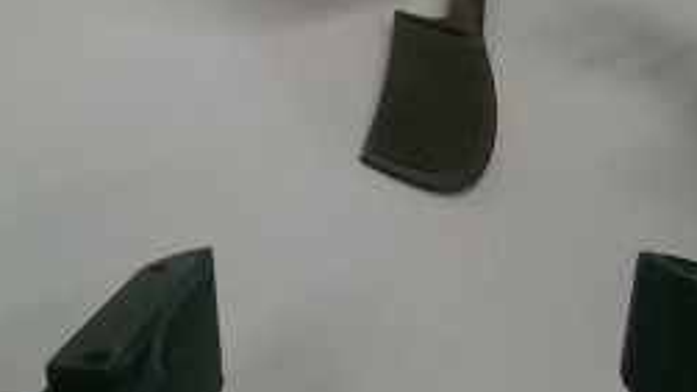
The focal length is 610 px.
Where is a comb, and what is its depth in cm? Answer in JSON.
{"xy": [434, 101], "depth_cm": 25.4}
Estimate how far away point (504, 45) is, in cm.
31.8
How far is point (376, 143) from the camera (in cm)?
23.0
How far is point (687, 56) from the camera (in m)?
0.395
